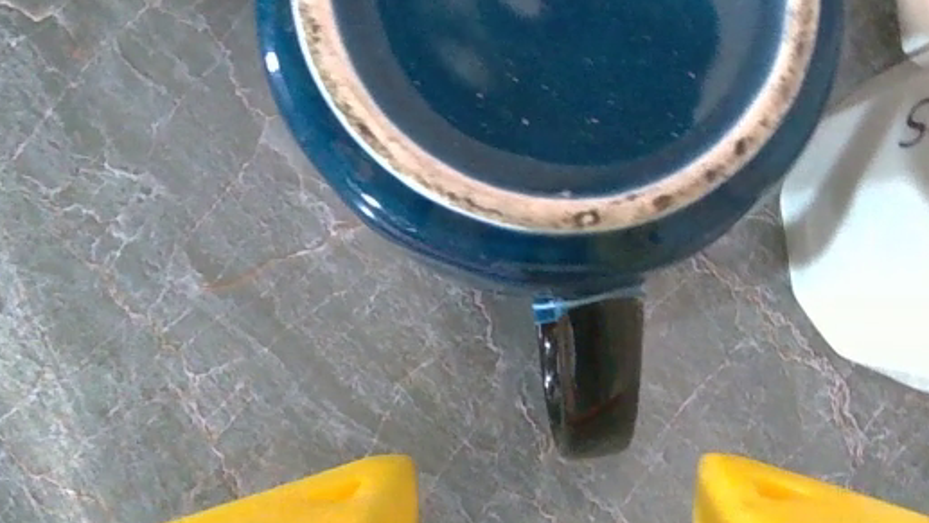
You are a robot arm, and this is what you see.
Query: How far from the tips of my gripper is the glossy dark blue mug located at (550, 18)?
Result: 6cm
